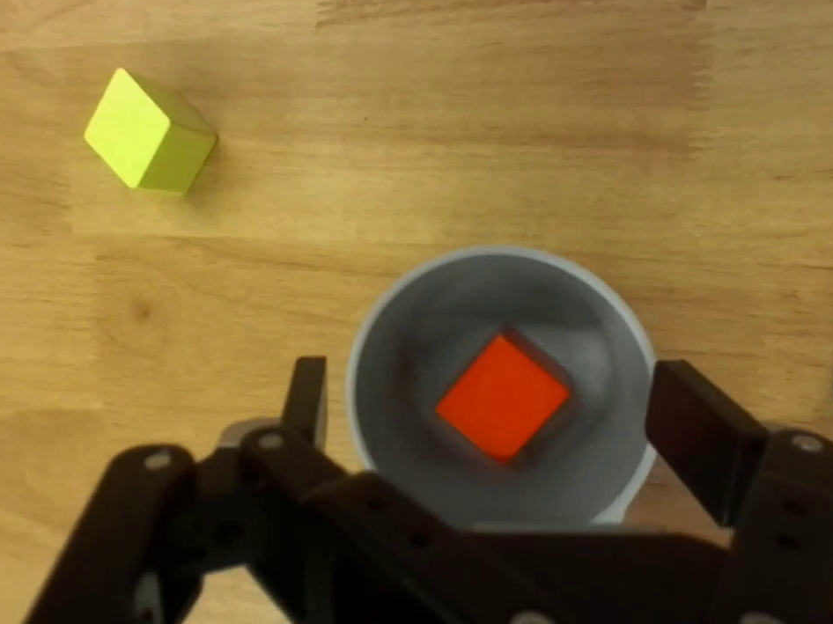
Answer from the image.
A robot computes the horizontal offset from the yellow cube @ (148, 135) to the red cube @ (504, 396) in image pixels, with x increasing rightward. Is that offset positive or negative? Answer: positive
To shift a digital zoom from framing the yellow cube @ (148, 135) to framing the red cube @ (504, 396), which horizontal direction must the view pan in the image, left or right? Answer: right
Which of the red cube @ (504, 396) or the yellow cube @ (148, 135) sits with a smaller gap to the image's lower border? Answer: the red cube
